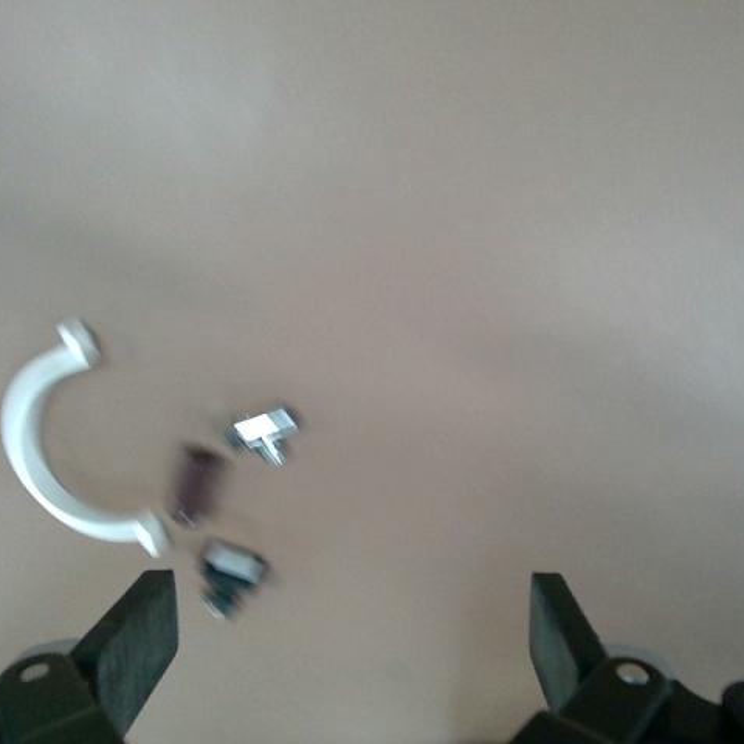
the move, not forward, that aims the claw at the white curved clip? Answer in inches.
9.4 in to the left, 2.2 in up
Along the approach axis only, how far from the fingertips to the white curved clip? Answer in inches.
12.4 in
